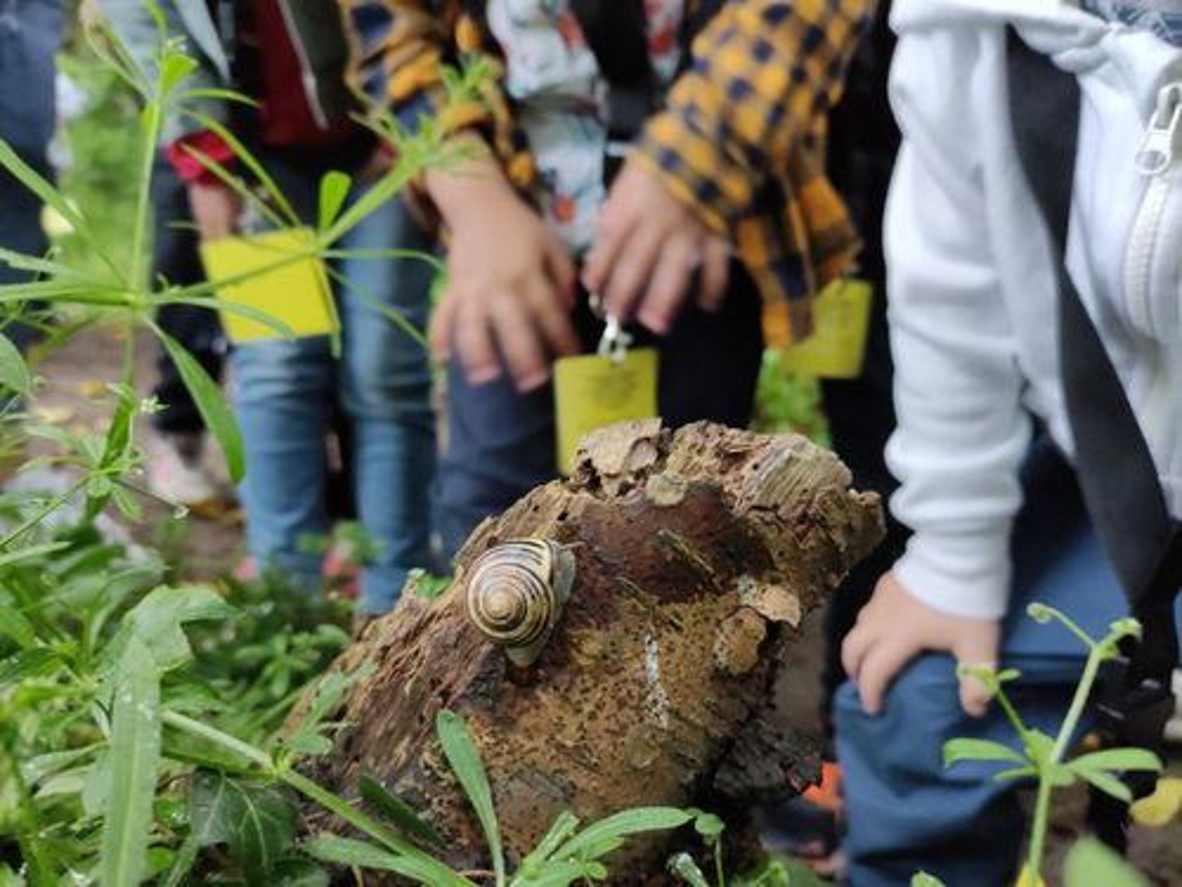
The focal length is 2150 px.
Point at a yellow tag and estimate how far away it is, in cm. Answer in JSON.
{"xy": [273, 285], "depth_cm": 149.2}
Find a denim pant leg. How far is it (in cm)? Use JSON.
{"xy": [391, 400], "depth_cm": 181.1}
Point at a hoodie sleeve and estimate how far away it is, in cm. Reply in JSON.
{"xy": [949, 337], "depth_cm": 132.0}
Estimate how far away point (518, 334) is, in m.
1.428
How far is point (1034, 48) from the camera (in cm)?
123.2
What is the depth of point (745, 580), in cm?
99.6
